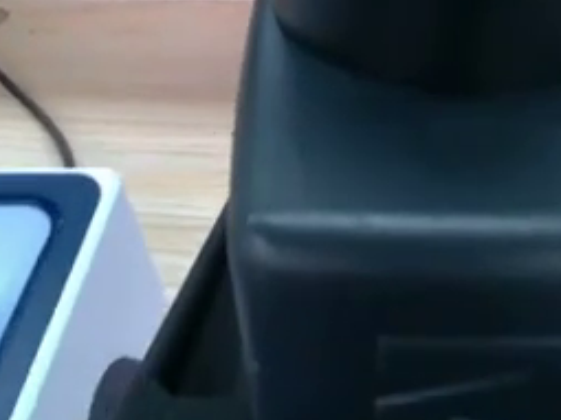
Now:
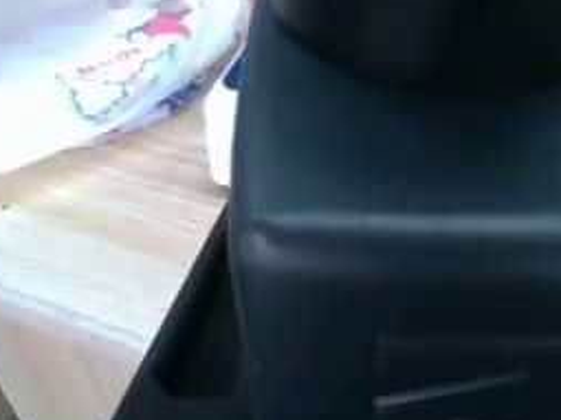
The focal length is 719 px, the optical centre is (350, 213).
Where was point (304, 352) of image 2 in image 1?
on the gripper
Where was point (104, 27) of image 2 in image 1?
out of view
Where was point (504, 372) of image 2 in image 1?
on the gripper
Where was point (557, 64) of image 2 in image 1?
on the gripper
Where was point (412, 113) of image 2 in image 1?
on the gripper
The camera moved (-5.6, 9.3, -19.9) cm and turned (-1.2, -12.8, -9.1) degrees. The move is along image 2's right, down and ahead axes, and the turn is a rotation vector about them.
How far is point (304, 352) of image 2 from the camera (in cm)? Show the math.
Same point in image 1: it moves with the camera, so can't triangulate
Depth ~ 5.5 cm
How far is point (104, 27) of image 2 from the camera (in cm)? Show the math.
Same point in image 1: out of view, so can't triangulate
Depth ~ 61.1 cm
